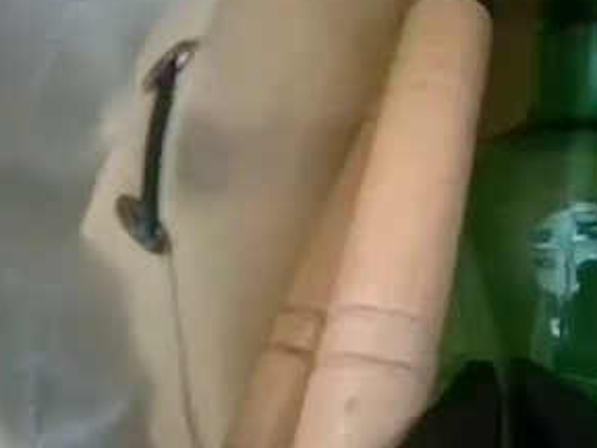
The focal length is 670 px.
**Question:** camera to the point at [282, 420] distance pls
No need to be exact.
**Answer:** The distance from the camera to the point at [282, 420] is 0.10 meters.

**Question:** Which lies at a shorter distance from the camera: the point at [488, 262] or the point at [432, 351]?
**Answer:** Between the point at [488, 262] and the point at [432, 351], the one closer to the camera is the point at [432, 351].

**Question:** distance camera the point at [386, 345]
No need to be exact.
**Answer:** The scene depth at the point at [386, 345] is 0.09 meters.

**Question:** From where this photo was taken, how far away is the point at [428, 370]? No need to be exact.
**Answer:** From where the picture was taken, the point at [428, 370] is about 0.09 meters away.

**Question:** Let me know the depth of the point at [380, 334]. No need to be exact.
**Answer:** The point at [380, 334] has a depth from the camera of 0.09 meters.

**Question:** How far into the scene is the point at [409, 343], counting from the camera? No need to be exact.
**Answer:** Along the camera's viewing axis, the point at [409, 343] is 0.09 meters out.

